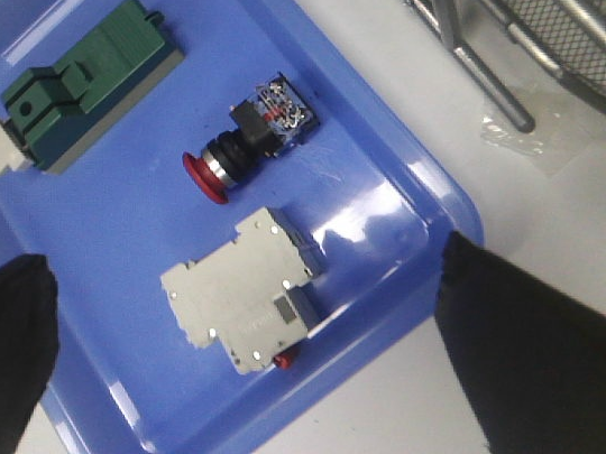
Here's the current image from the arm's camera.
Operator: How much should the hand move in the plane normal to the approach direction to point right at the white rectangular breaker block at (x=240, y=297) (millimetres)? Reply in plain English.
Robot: The sideways and vertical offset from the gripper's axis to the white rectangular breaker block at (x=240, y=297) is 1 mm left and 89 mm down.
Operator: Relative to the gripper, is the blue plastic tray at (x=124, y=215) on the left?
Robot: Yep
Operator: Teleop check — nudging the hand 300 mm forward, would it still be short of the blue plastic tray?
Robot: Nope
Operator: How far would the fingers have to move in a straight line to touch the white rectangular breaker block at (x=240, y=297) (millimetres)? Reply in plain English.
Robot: Right now, the white rectangular breaker block at (x=240, y=297) is 165 mm from the gripper tips.
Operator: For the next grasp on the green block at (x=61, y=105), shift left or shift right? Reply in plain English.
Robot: Horizontally, the green block at (x=61, y=105) is offset from the gripper to the left.
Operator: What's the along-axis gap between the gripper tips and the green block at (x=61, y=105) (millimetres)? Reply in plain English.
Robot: The along-axis distance from the fingertips to the green block at (x=61, y=105) works out to 207 mm.
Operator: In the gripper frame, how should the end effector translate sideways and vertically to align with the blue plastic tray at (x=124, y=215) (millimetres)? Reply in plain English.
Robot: In the tool frame, pointing the fingers straight at the blue plastic tray at (x=124, y=215) calls for a shift of 73 mm left and 78 mm down.
